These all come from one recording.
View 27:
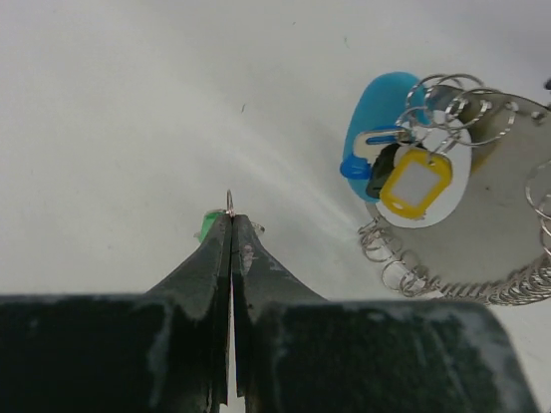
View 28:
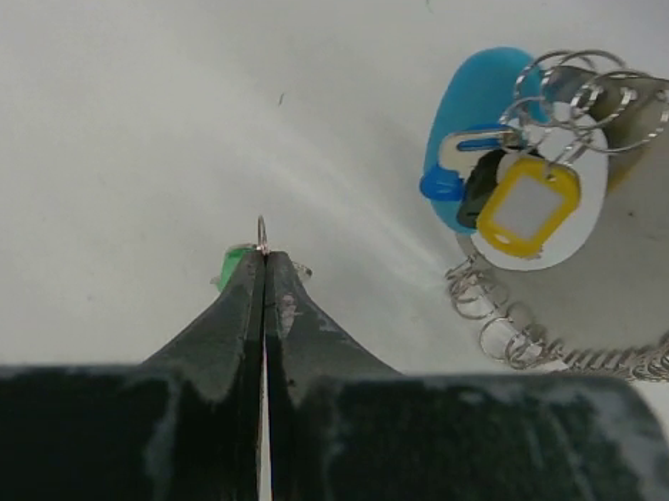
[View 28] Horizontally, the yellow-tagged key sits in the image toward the right.
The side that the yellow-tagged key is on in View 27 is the right.
